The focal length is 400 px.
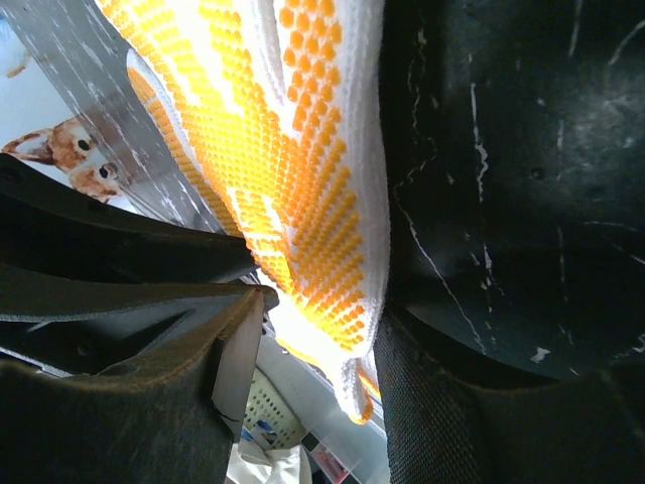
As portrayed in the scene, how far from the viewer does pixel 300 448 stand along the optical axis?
2.366ft

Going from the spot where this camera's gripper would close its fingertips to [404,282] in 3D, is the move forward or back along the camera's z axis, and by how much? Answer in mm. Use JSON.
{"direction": "back", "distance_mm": 20}

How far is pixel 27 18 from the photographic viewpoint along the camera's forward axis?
0.341 m

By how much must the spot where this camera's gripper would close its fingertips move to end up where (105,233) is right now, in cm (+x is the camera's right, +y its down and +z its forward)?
(-9.2, -2.5, 2.1)

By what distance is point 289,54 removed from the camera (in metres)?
0.076

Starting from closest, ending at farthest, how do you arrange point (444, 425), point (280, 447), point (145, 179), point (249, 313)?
point (444, 425) < point (249, 313) < point (145, 179) < point (280, 447)

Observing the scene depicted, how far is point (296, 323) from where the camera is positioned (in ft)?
0.601

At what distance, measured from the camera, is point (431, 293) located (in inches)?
4.73

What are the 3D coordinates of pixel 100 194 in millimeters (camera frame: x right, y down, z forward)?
(-355, -83, 624)

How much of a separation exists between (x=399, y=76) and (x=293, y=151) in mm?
31

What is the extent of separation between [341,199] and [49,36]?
35.3 centimetres

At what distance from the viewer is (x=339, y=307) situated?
12.8cm

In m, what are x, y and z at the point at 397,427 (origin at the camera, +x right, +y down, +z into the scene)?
(0.019, 0.046, 0.101)

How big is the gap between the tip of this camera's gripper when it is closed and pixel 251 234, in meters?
0.038

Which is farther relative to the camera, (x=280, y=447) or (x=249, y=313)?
(x=280, y=447)

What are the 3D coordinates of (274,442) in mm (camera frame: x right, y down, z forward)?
(-92, 372, 747)

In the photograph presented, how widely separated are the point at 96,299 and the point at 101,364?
0.036m

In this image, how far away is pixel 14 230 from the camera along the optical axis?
16.2cm

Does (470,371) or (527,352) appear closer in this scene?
(470,371)

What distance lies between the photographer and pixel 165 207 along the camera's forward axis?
1.355 feet

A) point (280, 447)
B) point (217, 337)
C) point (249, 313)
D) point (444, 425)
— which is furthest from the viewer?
point (280, 447)

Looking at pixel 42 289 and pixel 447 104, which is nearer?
pixel 447 104

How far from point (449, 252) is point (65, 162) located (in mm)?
646

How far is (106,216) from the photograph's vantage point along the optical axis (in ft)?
0.568

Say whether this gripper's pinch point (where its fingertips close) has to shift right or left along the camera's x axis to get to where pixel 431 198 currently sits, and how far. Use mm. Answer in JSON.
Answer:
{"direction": "right", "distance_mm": 28}

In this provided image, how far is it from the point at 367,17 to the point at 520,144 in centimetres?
3.4

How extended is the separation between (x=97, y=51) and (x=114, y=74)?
0.057 ft
